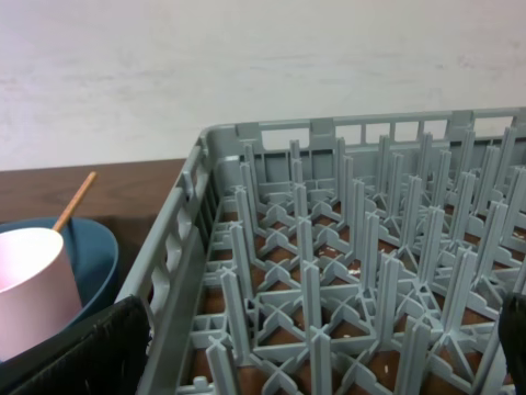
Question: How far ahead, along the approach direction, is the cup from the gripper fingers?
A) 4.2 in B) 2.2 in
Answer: A)

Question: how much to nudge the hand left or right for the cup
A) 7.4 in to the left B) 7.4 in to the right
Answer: A)

